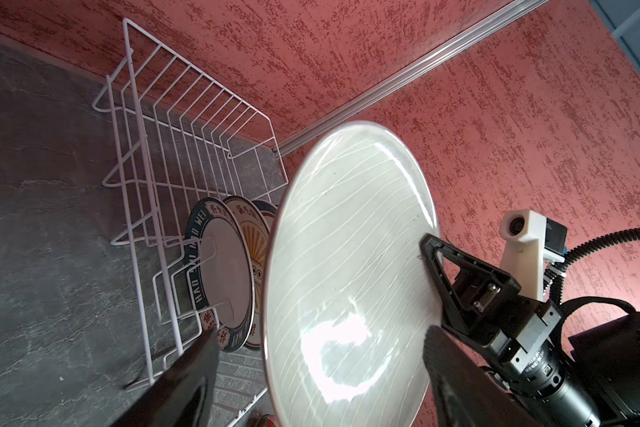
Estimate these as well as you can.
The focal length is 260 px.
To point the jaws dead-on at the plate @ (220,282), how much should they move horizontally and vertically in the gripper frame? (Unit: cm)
It's 13.5 centimetres left and 16.9 centimetres down in the gripper's frame.
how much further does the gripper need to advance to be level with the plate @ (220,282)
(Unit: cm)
Roughly 19.7 centimetres.
